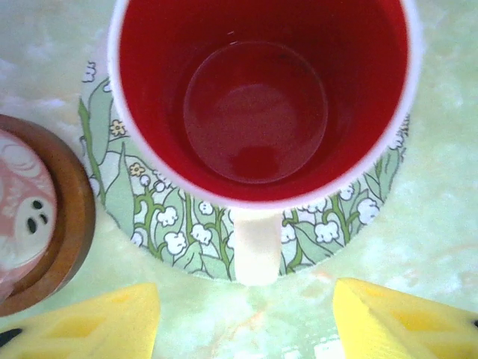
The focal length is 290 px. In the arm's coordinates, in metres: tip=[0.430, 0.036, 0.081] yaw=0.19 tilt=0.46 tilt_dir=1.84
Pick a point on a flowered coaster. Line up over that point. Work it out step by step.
Flowered coaster: at (172, 224)
Spot straight below the gripper: (247, 288)
Error right in the picture ≈ -0.042 m
Error up in the picture ≈ 0.014 m
Picture right, in the arm's axes = (cos(yaw), sin(yaw)) = (cos(0.19), sin(0.19)) = (0.982, 0.189)
Picture up, in the arm's axes = (-sin(yaw), cos(yaw)) = (-0.189, 0.982)
Move = error right × picture right + error up × picture up = -0.042 × (0.982, 0.189) + 0.014 × (-0.189, 0.982) = (-0.044, 0.006) m
Target = tip + move = (0.430, 0.036) + (-0.044, 0.006) = (0.386, 0.042) m
Distance to move = √((-0.044)² + 0.006²) = 0.044 m
Lined up before the move (within 0.02 m)? 0.044 ≥ 0.02, so no
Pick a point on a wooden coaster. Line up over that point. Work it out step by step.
Wooden coaster: at (68, 224)
Spot straight below the gripper: (247, 288)
Error right in the picture ≈ -0.096 m
Error up in the picture ≈ 0.016 m
Picture right, in the arm's axes = (cos(yaw), sin(yaw)) = (cos(0.19), sin(0.19)) = (0.982, 0.189)
Picture up, in the arm's axes = (-sin(yaw), cos(yaw)) = (-0.189, 0.982)
Move = error right × picture right + error up × picture up = -0.096 × (0.982, 0.189) + 0.016 × (-0.189, 0.982) = (-0.097, -0.002) m
Target = tip + move = (0.430, 0.036) + (-0.097, -0.002) = (0.333, 0.034) m
Distance to move = √((-0.097)² + (-0.002)²) = 0.097 m
Lined up before the move (within 0.02 m)? 0.097 ≥ 0.02, so no
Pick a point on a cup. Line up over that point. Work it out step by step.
Cup: at (254, 112)
Spot straight below the gripper: (247, 288)
Error right in the picture ≈ 0.004 m
Error up in the picture ≈ 0.073 m
Picture right, in the arm's axes = (cos(yaw), sin(yaw)) = (cos(0.19), sin(0.19)) = (0.982, 0.189)
Picture up, in the arm's axes = (-sin(yaw), cos(yaw)) = (-0.189, 0.982)
Move = error right × picture right + error up × picture up = 0.004 × (0.982, 0.189) + 0.073 × (-0.189, 0.982) = (-0.010, 0.072) m
Target = tip + move = (0.430, 0.036) + (-0.010, 0.072) = (0.420, 0.108) m
Distance to move = √((-0.010)² + 0.072²) = 0.073 m
Lined up before the move (within 0.02 m)? 0.073 ≥ 0.02, so no
